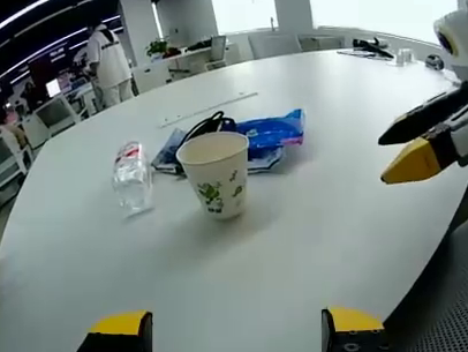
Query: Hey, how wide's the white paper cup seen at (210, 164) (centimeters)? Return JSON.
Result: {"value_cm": 6.0}
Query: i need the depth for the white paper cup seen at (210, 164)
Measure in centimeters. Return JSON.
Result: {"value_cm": 22.0}
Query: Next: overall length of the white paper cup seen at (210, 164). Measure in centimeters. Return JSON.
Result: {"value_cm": 9.1}
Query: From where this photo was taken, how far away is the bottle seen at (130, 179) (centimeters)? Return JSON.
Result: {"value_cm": 29.2}
